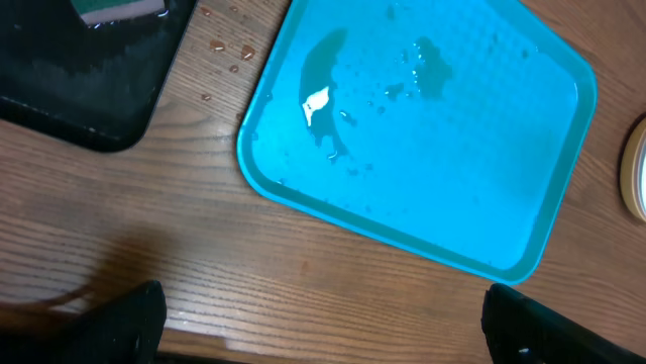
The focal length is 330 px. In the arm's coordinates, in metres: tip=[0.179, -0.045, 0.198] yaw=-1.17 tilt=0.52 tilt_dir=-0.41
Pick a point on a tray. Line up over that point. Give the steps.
Tray: at (414, 129)
Where the gripper would land: (231, 196)
Gap right in the image ≈ 0.186 m
Gap up in the image ≈ 0.063 m
Image right, in the arm's axes = (cos(yaw), sin(yaw)) = (cos(-1.17), sin(-1.17)) = (0.390, -0.921)
Image up, in the arm's axes = (-sin(yaw), cos(yaw)) = (0.921, 0.390)
Move = gap right × image right + gap up × image up = 0.186 × (0.390, -0.921) + 0.063 × (0.921, 0.390) = (0.131, -0.147) m
Target = tip + move = (0.179, -0.045) + (0.131, -0.147) = (0.310, -0.192) m
Length of the move = √(0.131² + (-0.147)²) = 0.197 m
Lined up before the move (within 0.02 m)? 0.197 ≥ 0.02, so no
